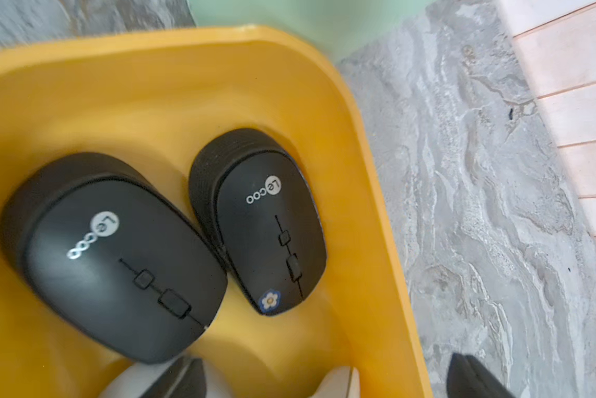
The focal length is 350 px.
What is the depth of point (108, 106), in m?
0.158
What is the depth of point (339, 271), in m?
0.217
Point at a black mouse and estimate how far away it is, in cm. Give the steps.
Location: (250, 194)
Edge pixels: (215, 138), (307, 296)
Span in pixels = √((307 − 215)² + (296 − 138)²) = 183 px
True span ≈ 9.2 cm
Distance from the camera = focal length × true span / span in pixels = 350 × 9.2 / 183 = 17.6 cm
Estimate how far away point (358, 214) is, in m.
0.192
